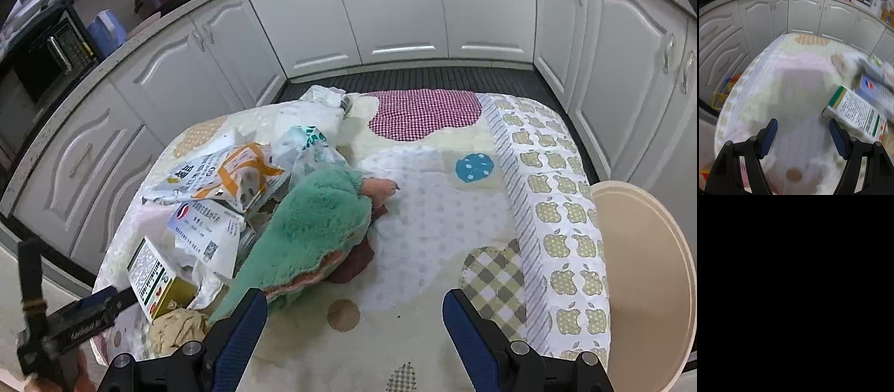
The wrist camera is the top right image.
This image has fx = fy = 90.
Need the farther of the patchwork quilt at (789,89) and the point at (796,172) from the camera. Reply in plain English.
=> The patchwork quilt at (789,89), it's more distant.
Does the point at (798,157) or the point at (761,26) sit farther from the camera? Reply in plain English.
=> The point at (761,26).
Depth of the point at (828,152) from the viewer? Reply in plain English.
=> Looks like 105 millimeters.
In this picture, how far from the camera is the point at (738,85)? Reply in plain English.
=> The camera is 154 millimeters from the point at (738,85).
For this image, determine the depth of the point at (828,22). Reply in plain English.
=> Depth: 884 millimeters.
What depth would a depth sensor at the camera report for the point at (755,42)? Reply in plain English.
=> Looks like 600 millimeters.
